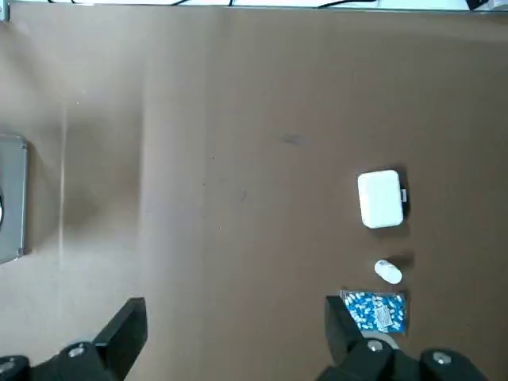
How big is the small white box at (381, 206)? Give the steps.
Actual span ≈ 11.0 cm
Edges: (377, 171), (384, 227)
Span in the image = √((384 − 377)² + (227 − 171)²) = 56 px
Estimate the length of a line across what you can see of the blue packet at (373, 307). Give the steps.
Actual span ≈ 7.8 cm
Edges: (372, 330), (374, 292)
Span in the image = √((374 − 372)² + (330 − 292)²) = 38 px
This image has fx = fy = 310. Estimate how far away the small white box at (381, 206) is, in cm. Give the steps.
Distance = focal length × actual span ÷ span in the image = 310 × 11.0 ÷ 56 = 60.9 cm
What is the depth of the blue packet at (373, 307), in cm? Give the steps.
Distance = focal length × actual span ÷ span in the image = 310 × 7.8 ÷ 38 = 63.6 cm
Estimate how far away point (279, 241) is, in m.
0.630
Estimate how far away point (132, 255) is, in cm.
63.4
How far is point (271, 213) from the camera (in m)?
0.628
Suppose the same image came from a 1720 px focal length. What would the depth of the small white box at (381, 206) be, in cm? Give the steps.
Distance = focal length × actual span ÷ span in the image = 1720 × 11.0 ÷ 56 = 337.9 cm
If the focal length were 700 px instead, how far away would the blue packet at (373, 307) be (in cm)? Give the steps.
Distance = focal length × actual span ÷ span in the image = 700 × 7.8 ÷ 38 = 143.7 cm
